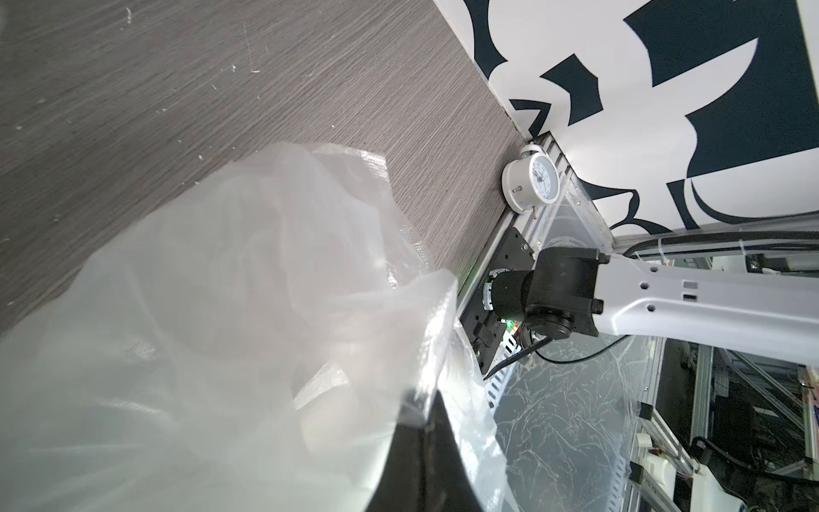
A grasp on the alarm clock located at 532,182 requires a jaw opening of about 9.1 centimetres.
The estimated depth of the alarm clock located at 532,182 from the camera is 41.3 centimetres.
